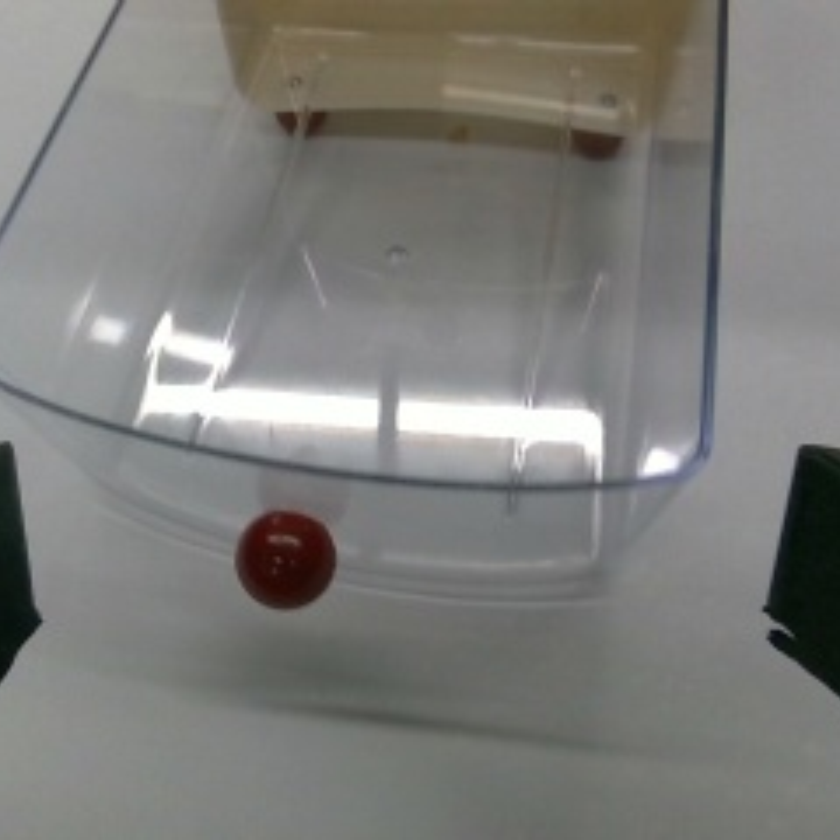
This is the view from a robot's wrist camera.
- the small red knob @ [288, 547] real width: 1.6 centimeters.
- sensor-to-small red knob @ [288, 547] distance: 12.6 centimeters.
